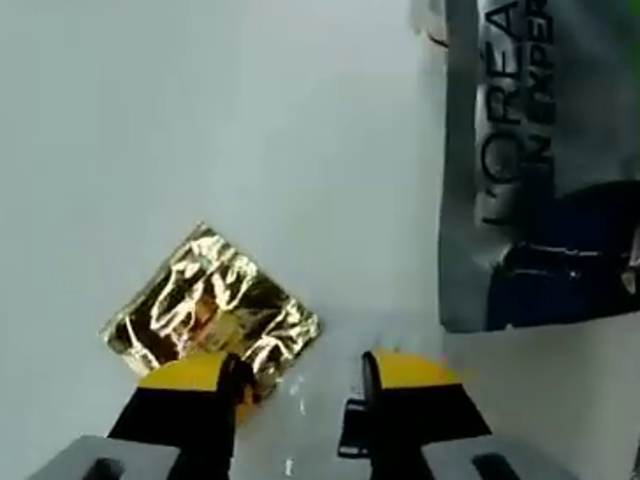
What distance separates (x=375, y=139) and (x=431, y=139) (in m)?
0.027

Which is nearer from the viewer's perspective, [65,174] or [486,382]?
[486,382]

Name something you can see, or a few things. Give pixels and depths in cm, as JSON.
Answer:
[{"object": "gold foil packet", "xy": [213, 312], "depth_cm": 13.4}, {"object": "white table", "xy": [94, 78], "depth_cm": 17.1}]

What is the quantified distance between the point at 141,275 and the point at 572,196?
0.488 ft

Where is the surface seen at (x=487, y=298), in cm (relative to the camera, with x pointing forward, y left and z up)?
(8.6, -4.2, -1.5)

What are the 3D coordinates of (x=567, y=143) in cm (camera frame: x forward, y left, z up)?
(7.6, -6.2, 2.2)

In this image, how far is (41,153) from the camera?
15.3 cm

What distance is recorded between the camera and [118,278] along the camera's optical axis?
13.5cm

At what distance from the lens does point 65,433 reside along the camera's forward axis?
4.37 inches

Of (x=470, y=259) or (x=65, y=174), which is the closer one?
(x=470, y=259)

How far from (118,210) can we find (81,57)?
122 millimetres

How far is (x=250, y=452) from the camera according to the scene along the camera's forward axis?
0.385ft

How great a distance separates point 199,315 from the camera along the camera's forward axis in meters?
0.133

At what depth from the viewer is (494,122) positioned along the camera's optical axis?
78 millimetres

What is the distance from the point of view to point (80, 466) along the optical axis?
0.173 feet

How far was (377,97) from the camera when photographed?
17.0cm

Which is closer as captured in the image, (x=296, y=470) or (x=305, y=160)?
(x=296, y=470)

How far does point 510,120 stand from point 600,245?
4.2 centimetres
